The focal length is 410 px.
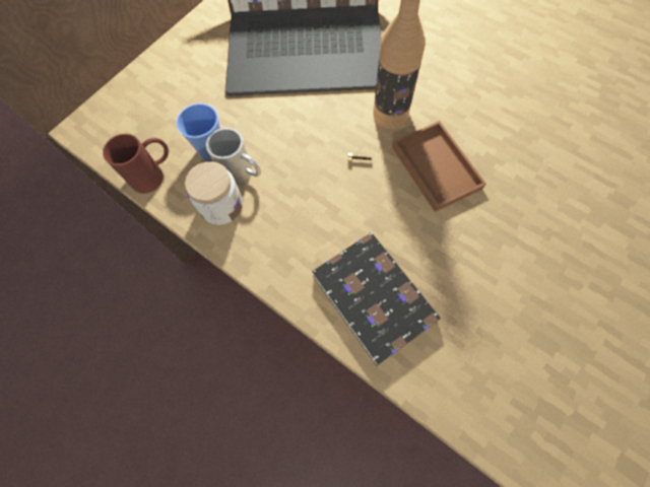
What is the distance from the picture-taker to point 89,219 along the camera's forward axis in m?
1.754

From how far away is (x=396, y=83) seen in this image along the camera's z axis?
0.729 metres

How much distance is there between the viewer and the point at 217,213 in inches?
28.79

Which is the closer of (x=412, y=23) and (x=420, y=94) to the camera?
(x=412, y=23)

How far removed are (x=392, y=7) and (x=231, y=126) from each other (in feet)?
1.611

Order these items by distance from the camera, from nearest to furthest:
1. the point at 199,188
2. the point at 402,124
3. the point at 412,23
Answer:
1. the point at 412,23
2. the point at 199,188
3. the point at 402,124

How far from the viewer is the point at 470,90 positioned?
2.873ft

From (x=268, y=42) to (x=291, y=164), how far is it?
0.325m

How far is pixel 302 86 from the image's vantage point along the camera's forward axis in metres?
0.880

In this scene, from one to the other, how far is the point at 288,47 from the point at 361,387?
1124mm

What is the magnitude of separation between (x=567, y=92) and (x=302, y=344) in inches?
44.68

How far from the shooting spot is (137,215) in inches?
49.41

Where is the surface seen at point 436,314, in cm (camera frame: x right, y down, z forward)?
(18.4, 11.7, 67.7)

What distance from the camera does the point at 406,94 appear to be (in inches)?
29.91

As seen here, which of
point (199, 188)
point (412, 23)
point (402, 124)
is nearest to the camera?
point (412, 23)

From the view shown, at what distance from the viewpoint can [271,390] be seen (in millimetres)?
1474

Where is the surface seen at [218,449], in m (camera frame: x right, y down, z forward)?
(-0.366, 0.713, 1.409)

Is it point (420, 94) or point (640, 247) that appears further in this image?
point (420, 94)

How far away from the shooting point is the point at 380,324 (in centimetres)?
67.4

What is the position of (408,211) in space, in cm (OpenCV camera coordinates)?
(15.9, -6.1, 77.6)

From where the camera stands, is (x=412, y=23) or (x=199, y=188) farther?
(x=199, y=188)

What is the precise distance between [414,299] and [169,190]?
1.700 ft

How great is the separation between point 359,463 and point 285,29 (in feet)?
4.353
